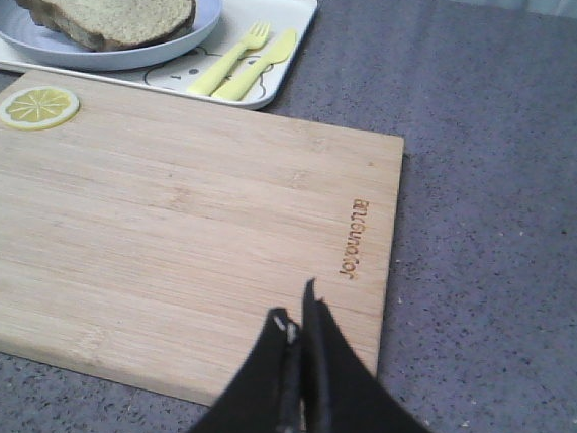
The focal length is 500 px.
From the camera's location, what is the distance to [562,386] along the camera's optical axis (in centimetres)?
27.2

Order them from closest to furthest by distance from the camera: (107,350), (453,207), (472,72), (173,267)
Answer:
1. (107,350)
2. (173,267)
3. (453,207)
4. (472,72)

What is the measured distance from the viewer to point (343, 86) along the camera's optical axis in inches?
19.13

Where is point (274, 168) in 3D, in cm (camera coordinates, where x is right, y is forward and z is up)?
(-1.0, 36.5, 3.5)

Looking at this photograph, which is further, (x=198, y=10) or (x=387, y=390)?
(x=198, y=10)

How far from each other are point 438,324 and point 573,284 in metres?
0.102

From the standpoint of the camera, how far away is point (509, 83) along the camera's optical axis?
51.3cm

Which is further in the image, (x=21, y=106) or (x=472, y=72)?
(x=472, y=72)

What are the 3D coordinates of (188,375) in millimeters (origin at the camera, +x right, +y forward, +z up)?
(-49, 249, -79)

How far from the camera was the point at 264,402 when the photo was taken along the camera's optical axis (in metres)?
0.076

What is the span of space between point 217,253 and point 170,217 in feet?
0.148

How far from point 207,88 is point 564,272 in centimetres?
31.9

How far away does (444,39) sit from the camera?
58.0cm

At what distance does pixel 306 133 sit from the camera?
398mm

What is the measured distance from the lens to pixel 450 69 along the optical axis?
0.528m

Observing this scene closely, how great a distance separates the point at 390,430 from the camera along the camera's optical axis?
6.8cm

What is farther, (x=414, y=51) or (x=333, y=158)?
(x=414, y=51)

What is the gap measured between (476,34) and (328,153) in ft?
1.096

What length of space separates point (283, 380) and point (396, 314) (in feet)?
0.749

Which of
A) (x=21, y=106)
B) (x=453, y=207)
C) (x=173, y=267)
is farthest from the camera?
(x=21, y=106)

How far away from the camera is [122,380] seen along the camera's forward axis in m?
0.256

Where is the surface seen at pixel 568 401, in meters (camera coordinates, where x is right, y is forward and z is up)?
(0.148, 0.266, -0.097)

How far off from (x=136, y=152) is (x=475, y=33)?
441 mm
